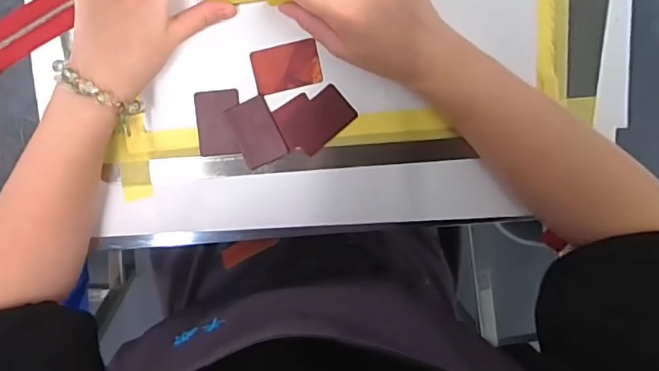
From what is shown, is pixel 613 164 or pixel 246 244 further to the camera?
pixel 246 244

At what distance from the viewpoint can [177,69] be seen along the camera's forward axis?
1.204ft

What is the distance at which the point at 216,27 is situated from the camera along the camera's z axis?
0.363 meters

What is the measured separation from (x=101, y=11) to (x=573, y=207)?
354 millimetres

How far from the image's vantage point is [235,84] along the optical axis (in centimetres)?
37.7

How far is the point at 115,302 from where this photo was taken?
111.3 cm

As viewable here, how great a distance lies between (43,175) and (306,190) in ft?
0.723

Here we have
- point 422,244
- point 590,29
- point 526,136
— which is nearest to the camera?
point 526,136

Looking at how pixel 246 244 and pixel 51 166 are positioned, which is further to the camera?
pixel 246 244

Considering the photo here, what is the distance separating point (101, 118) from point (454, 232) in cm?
42.9

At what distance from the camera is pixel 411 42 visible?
34.4cm

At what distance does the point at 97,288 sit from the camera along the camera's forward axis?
1142 millimetres

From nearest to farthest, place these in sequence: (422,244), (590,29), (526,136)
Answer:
(526,136), (590,29), (422,244)

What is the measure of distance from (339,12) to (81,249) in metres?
0.266

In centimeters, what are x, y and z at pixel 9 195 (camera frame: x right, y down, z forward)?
(-23.1, 0.8, 33.0)

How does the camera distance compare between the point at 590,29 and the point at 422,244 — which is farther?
the point at 422,244

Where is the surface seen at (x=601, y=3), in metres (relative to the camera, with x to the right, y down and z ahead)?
(0.207, -0.144, 0.408)

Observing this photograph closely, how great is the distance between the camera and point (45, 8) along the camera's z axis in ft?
1.113

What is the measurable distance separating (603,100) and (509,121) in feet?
0.366

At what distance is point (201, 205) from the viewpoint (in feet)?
1.493

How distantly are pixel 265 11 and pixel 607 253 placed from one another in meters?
0.298

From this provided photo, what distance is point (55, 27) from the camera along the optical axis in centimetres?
34.1

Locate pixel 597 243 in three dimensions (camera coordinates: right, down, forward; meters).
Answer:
(0.184, 0.038, 0.388)
